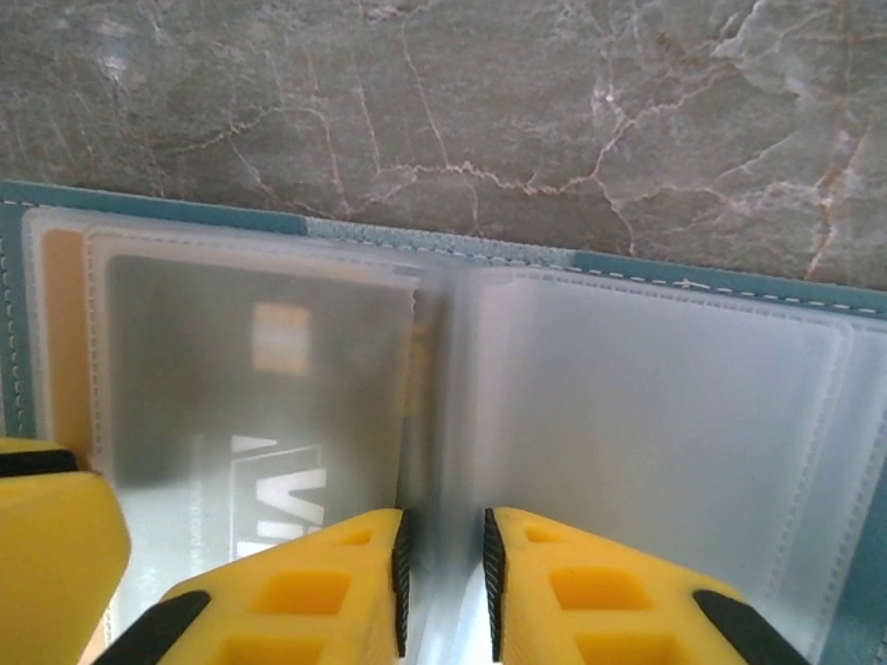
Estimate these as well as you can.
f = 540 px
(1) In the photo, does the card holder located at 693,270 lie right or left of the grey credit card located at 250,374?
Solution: Right.
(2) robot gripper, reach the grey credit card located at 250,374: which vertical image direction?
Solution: Up.
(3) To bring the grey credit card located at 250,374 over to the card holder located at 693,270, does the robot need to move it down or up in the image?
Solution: Up.
